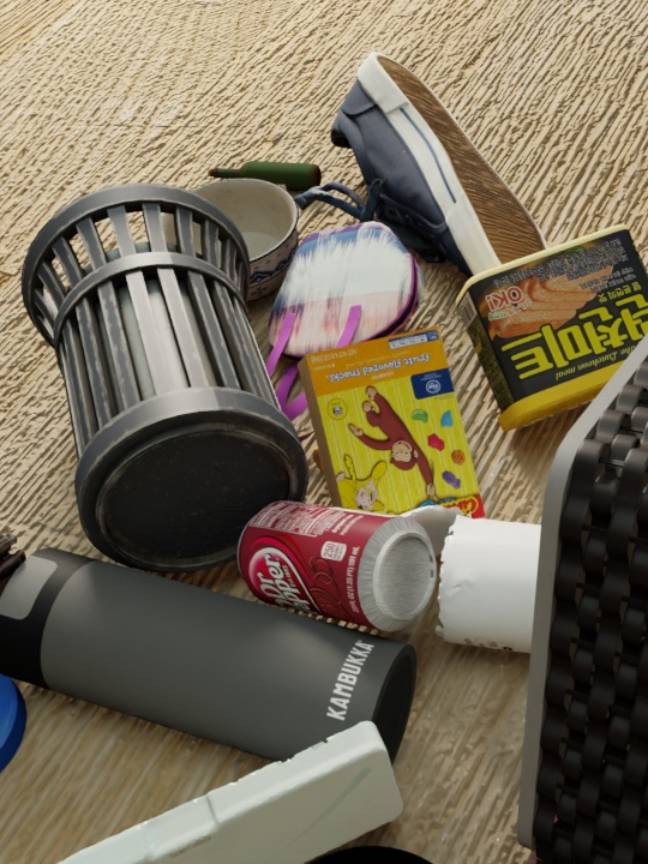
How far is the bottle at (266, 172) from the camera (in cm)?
100.0
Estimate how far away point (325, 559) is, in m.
0.604
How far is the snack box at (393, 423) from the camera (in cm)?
71.3
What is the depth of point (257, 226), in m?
0.877
